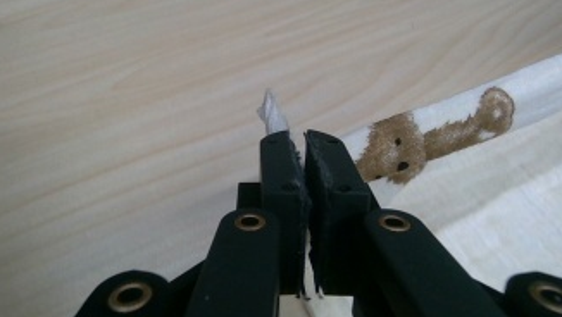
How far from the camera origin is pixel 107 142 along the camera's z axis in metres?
0.182

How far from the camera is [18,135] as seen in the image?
7.02 inches

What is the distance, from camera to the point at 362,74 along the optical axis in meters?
0.229

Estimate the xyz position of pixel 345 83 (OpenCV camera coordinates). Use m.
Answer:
(0.038, -0.045, 0.223)

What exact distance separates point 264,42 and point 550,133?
0.580ft

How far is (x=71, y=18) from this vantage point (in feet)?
0.747

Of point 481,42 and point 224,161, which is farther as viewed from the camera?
point 481,42

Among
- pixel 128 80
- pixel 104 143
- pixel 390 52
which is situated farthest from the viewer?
pixel 390 52

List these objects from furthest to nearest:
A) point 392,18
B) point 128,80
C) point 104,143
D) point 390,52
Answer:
point 392,18 → point 390,52 → point 128,80 → point 104,143

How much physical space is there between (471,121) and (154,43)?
18.0cm

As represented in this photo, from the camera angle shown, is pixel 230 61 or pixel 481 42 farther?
pixel 481 42

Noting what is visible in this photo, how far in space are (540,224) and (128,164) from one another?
20.1cm

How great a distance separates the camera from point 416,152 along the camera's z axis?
13.0 centimetres

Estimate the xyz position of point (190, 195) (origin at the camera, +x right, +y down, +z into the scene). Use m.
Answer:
(-0.042, 0.017, 0.172)

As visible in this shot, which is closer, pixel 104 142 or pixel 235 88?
pixel 104 142

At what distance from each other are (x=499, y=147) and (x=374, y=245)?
0.176 metres

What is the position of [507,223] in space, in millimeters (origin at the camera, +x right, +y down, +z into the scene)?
(108, 31, 184)

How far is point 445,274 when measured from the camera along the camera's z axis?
61mm

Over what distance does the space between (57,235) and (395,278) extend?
0.484 feet

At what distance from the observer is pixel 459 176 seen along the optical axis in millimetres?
196

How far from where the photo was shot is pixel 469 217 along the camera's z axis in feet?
0.603

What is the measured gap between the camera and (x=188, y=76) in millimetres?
212

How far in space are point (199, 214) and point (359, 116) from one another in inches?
4.05
